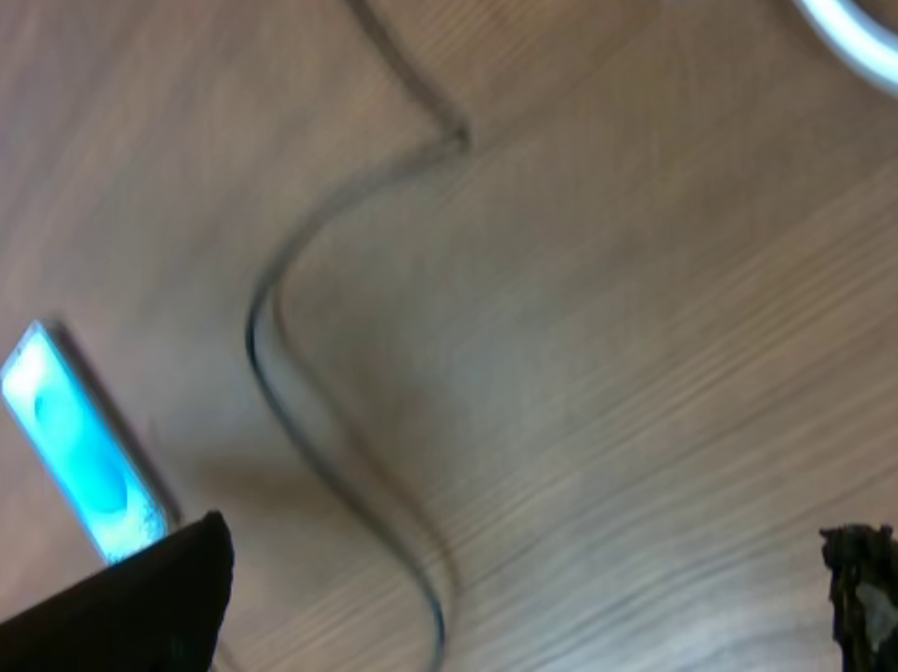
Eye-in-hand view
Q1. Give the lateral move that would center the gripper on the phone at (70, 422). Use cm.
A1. left 27.8 centimeters

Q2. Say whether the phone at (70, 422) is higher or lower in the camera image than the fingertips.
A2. higher

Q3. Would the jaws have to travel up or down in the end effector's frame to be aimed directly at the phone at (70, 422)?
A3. down

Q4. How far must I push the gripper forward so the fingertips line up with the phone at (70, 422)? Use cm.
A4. 23.8 centimeters

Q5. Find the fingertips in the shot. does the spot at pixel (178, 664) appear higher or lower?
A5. lower

